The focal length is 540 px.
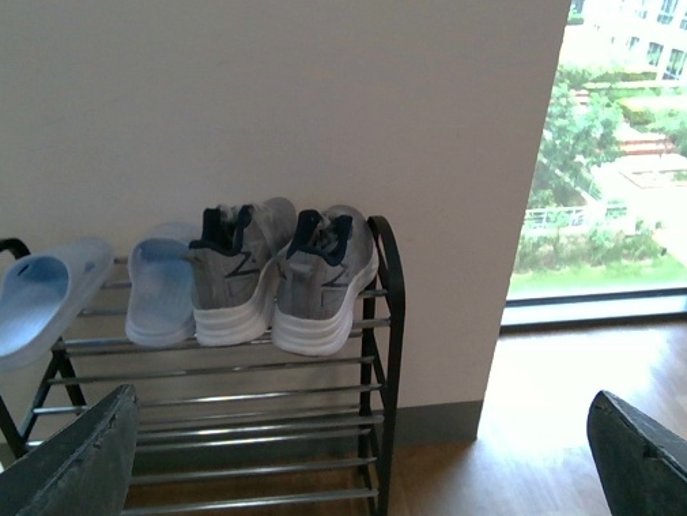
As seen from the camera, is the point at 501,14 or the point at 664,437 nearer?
the point at 664,437

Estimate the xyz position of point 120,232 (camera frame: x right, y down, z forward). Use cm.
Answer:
(-25.8, -3.0, 61.8)

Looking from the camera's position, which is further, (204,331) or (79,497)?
(204,331)

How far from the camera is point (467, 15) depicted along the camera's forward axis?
55.1 cm

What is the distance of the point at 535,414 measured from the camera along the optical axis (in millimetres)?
1123

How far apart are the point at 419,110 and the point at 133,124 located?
0.30 m

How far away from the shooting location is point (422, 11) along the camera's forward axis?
543 millimetres

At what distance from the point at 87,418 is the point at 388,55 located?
1.758 feet

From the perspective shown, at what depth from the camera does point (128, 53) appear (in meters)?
0.53

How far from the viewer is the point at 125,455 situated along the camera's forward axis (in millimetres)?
89

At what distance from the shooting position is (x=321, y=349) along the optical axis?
20.44 inches

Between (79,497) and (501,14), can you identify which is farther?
(501,14)

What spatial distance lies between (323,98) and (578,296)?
3.617 feet

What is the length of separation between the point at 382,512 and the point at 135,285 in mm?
498

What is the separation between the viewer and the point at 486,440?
1062mm

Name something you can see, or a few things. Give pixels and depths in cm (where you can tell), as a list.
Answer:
- sneakers [236,278]: 50.8 cm
- rack [381,360]

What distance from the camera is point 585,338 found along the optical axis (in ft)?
4.37

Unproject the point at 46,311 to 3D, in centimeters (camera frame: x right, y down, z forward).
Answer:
(-27.5, 4.9, 48.7)
